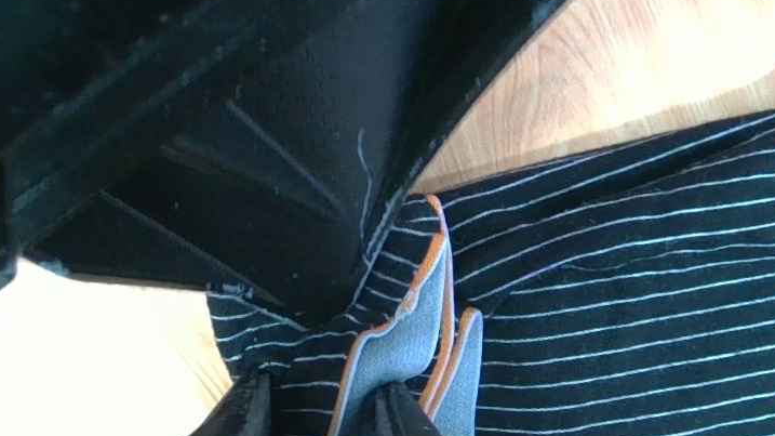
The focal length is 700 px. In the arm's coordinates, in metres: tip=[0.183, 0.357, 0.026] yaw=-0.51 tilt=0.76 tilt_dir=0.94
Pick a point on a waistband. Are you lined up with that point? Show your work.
Waistband: at (397, 362)
Going straight down, the gripper lands at: (328, 399)
Offset right in the image ≈ 0.013 m
Offset up in the image ≈ 0.010 m
Image right, in the arm's axes = (cos(yaw), sin(yaw)) = (cos(-0.51), sin(-0.51)) = (0.873, -0.488)
Image up, in the arm's axes = (-sin(yaw), cos(yaw)) = (0.488, 0.873)
Move = offset right · image right + offset up · image up = 0.013 · (0.873, -0.488) + 0.010 · (0.488, 0.873) = (0.016, 0.002) m
Goal = tip + move = (0.183, 0.357) + (0.016, 0.002) = (0.199, 0.359) m
Length of the move = √(0.016² + 0.002²) = 0.016 m
Lined up (within 0.02 m)? 0.016 < 0.02, so yes
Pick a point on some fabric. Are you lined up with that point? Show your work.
Fabric: at (755, 338)
Going straight down, the gripper lands at: (328, 399)
Offset right in the image ≈ 0.103 m
Offset up in the image ≈ 0.011 m
Image right, in the arm's axes = (cos(yaw), sin(yaw)) = (cos(-0.51), sin(-0.51)) = (0.873, -0.488)
Image up, in the arm's axes = (-sin(yaw), cos(yaw)) = (0.488, 0.873)
Move = offset right · image right + offset up · image up = 0.103 · (0.873, -0.488) + 0.011 · (0.488, 0.873) = (0.095, -0.041) m
Goal = tip + move = (0.183, 0.357) + (0.095, -0.041) = (0.278, 0.316) m
Length of the move = √(0.095² + (-0.041)²) = 0.103 m
Lined up (within 0.02 m)? 0.103 ≥ 0.02, so no
